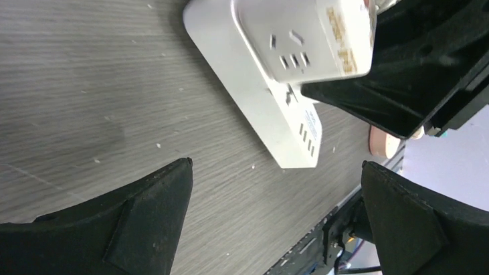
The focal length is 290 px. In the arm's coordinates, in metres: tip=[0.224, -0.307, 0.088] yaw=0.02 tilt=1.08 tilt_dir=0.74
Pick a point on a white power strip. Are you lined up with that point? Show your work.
White power strip: pixel (281, 35)
Where the gripper would land, going straight down: (186, 142)
Error right in the picture ≈ 0.013 m
Error up in the picture ≈ 0.065 m
Picture right, in the arm's axes = (cos(yaw), sin(yaw)) = (cos(0.02), sin(0.02)) = (1.000, 0.020)
Picture up, in the arm's axes = (-sin(yaw), cos(yaw)) = (-0.020, 1.000)
Move = error right × picture right + error up × picture up = 0.013 × (1.000, 0.020) + 0.065 × (-0.020, 1.000) = (0.012, 0.065) m
New position = tip + move = (0.224, -0.307) + (0.012, 0.065) = (0.236, -0.242) m
Distance to move = √(0.012² + 0.065²) = 0.066 m
Lined up (within 0.02 m)? 0.066 ≥ 0.02, so no
